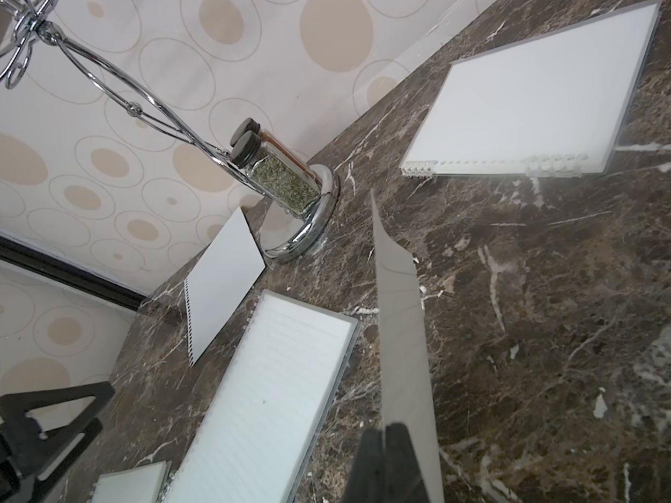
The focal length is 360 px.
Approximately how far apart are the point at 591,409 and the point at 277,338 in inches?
12.62

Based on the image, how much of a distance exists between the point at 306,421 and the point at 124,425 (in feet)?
1.462

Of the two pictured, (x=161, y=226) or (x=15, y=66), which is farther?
(x=161, y=226)

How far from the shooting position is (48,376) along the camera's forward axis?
0.806 m

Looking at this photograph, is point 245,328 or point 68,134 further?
point 68,134

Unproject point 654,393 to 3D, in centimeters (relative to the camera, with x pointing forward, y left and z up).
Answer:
(16.1, -15.9, -6.6)

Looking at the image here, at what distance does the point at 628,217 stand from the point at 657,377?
92 millimetres

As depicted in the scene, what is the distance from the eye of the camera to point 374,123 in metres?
0.506

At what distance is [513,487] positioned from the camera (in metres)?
0.190

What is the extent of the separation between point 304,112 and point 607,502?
22.84 inches

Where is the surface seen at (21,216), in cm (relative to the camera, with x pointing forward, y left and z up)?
(78.7, 60.0, 6.6)

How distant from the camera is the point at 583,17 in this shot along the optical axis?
307 mm

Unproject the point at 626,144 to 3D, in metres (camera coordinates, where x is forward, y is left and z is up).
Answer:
(0.224, -0.203, 0.070)

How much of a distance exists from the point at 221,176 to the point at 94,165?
21.3cm

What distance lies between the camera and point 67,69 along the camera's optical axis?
1.901ft

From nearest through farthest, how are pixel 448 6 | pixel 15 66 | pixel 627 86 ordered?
pixel 627 86 < pixel 15 66 < pixel 448 6

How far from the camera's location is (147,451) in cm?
53.2

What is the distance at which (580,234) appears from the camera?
22.1cm

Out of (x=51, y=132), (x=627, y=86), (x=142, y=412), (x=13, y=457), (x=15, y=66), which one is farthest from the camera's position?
(x=51, y=132)

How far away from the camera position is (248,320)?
0.503 metres

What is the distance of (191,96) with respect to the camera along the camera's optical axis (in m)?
0.597

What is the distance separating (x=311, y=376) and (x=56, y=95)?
22.96 inches

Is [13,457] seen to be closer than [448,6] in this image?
Yes
